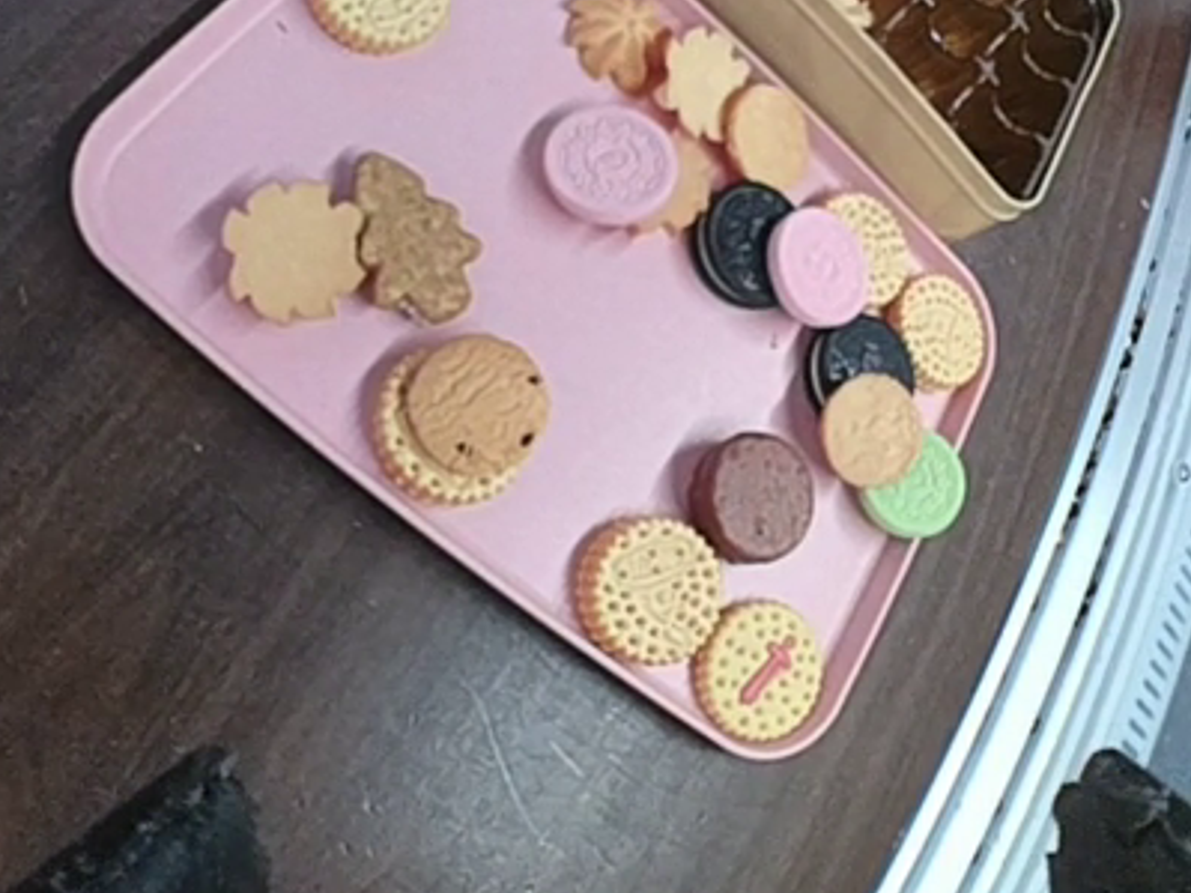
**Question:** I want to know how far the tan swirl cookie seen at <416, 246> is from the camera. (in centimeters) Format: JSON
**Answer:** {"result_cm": 29.9}

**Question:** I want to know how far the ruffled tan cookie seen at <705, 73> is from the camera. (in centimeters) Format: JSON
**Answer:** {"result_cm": 36.4}

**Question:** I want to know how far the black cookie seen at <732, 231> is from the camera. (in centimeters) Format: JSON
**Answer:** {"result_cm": 35.6}

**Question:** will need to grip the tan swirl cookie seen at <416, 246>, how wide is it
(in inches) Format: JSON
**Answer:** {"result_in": 1.4}

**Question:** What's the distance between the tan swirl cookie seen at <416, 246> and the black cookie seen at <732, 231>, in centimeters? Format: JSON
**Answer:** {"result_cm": 11.5}

